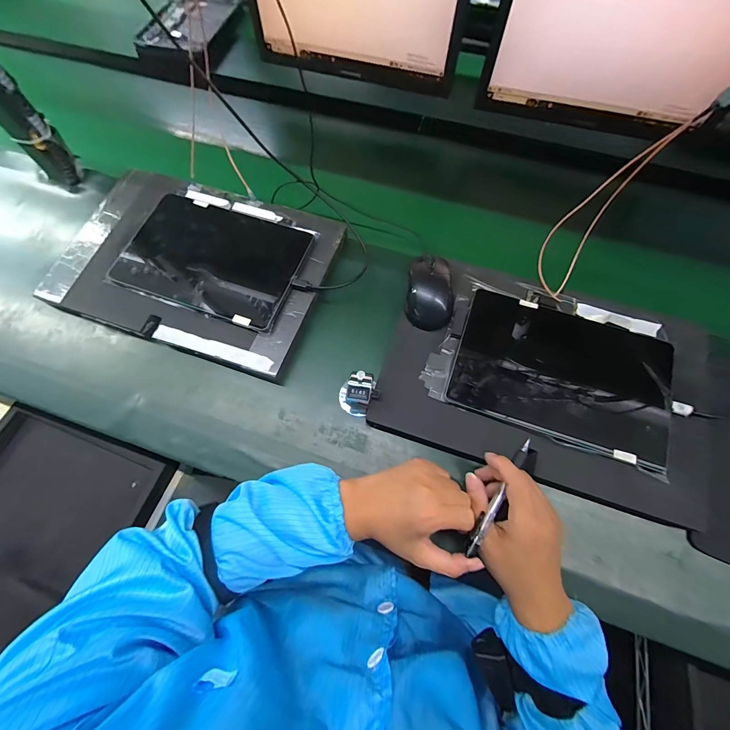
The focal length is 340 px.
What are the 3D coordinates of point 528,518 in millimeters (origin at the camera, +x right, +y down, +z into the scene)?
(154, 144, 317)

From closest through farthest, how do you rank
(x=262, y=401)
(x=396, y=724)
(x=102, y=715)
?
(x=102, y=715) < (x=396, y=724) < (x=262, y=401)

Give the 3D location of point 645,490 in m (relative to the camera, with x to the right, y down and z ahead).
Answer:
(0.317, 0.142, 0.380)

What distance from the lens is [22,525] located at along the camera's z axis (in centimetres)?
48.8

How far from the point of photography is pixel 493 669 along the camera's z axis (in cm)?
34.4

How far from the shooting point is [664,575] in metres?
0.37

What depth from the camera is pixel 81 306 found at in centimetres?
47.5

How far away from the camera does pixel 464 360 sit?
0.95 meters

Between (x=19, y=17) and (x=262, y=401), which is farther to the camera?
(x=19, y=17)

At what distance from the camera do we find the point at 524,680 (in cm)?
33.8

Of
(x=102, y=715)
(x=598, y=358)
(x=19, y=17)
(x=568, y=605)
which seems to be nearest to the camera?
(x=102, y=715)

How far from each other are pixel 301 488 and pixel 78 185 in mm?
643

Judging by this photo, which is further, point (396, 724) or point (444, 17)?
point (444, 17)

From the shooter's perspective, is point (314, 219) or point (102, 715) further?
point (314, 219)

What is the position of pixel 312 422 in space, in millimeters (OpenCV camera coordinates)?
(-68, 75, 435)

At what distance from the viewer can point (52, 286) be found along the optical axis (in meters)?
0.48

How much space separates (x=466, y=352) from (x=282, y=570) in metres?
0.75

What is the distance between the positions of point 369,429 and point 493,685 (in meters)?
0.29

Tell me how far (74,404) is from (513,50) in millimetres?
886

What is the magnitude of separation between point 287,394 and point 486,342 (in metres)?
0.64

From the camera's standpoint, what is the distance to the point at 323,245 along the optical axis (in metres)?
0.50

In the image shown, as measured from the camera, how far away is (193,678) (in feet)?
0.78

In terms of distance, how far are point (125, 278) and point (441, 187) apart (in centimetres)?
64.7
